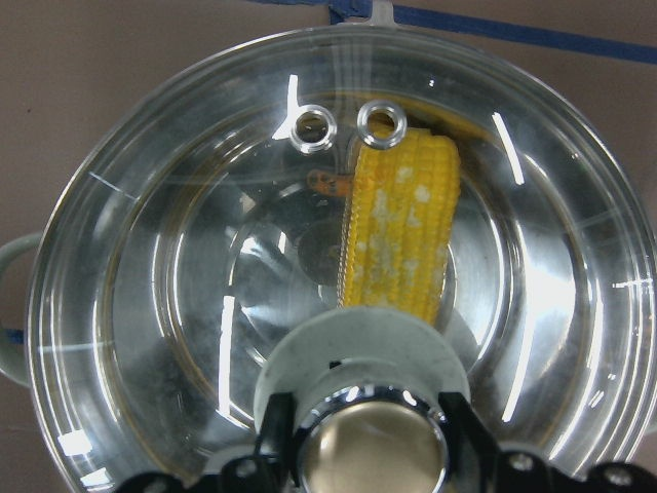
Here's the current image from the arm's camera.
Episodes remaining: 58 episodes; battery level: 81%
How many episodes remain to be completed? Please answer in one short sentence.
There are 58 episodes remaining.

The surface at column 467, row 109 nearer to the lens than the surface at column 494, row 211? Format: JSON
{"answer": true}

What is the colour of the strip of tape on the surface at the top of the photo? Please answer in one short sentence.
The strip of tape is blue.

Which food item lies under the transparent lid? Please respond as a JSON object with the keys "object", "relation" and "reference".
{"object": "corn", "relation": "under", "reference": "transparent lid"}

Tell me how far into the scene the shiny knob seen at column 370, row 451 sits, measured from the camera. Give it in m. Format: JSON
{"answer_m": 0.129}

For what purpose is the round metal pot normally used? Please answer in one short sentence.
It is normally used for cooking food.

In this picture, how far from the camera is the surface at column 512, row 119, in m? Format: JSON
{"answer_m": 0.181}

